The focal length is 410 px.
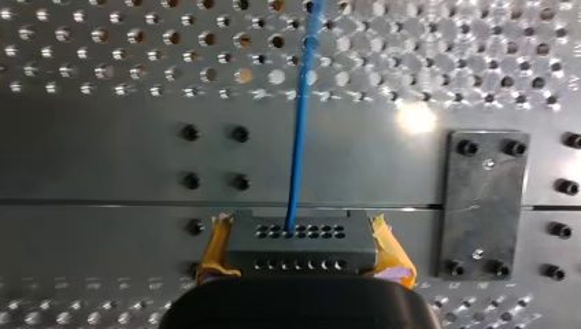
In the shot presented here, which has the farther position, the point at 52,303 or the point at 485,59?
the point at 52,303

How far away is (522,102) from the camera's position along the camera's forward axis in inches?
10.09

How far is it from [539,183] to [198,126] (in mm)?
220

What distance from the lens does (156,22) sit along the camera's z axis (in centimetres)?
23.6

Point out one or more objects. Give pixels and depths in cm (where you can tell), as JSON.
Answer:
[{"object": "perforated table", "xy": [103, 156], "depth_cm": 25.1}, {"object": "blue cable", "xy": [299, 124]}, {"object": "connector", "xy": [311, 237]}, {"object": "dark plate", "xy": [484, 202], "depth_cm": 26.4}]

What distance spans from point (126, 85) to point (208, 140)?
5.6 centimetres

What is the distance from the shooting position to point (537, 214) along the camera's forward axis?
273 mm

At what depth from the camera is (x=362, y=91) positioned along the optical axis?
25.0 cm

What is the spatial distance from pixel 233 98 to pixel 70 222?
0.13 m

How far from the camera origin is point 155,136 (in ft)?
0.82

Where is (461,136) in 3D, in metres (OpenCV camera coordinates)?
(0.104, -0.024, 0.255)

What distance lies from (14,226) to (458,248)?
28.3 cm

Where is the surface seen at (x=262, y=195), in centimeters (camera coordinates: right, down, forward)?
(-1.9, 1.2, 26.1)

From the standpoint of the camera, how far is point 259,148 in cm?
25.5

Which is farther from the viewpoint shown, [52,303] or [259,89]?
[52,303]

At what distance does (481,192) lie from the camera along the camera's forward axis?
0.861ft

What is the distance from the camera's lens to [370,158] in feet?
0.85
